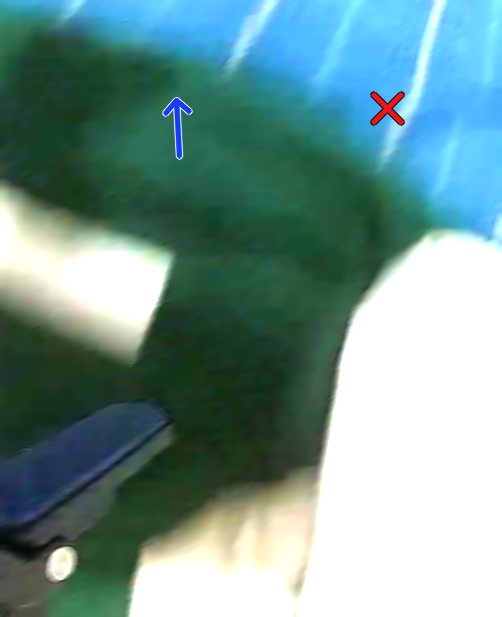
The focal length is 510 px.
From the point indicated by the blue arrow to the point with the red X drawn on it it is 78 mm.
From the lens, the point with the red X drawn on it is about 172 mm away.
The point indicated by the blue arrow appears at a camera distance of 152 mm.
